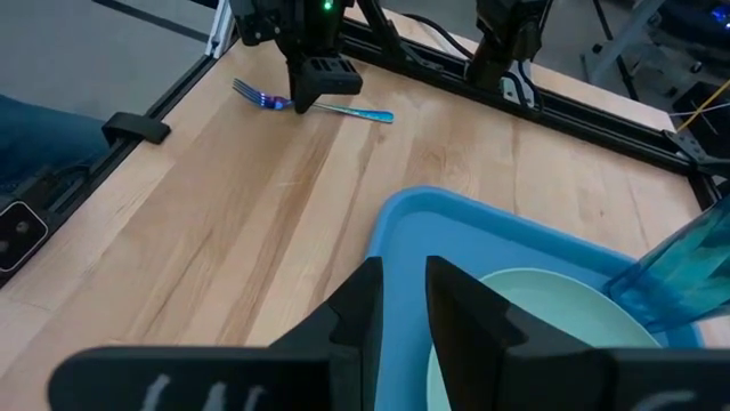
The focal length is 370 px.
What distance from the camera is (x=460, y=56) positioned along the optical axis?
0.602m

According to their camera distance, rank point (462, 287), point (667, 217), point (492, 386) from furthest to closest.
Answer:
1. point (667, 217)
2. point (462, 287)
3. point (492, 386)

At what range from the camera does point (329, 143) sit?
435mm

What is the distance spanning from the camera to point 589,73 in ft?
8.130

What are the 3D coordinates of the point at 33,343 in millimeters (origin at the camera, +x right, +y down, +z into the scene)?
(-233, 95, 256)

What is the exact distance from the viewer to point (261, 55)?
50.5cm

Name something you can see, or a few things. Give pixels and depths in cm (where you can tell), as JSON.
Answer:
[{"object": "tray", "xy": [421, 217], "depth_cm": 39.7}, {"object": "plate", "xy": [548, 314]}, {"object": "fork", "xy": [348, 111], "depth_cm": 47.2}]

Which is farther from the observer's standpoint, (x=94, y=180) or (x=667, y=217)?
(x=667, y=217)

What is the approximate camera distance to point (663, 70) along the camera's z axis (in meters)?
2.613

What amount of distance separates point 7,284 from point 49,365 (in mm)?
76

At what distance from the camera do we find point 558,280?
34.9 cm

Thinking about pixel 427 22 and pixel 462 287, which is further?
pixel 427 22

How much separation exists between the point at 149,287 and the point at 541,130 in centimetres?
53.7

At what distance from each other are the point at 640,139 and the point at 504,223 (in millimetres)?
355

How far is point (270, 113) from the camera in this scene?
0.442 meters

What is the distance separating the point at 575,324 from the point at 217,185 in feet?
1.243

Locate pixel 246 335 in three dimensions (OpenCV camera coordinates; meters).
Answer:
(-0.095, 0.101, 0.291)

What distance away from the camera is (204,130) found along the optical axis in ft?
1.322
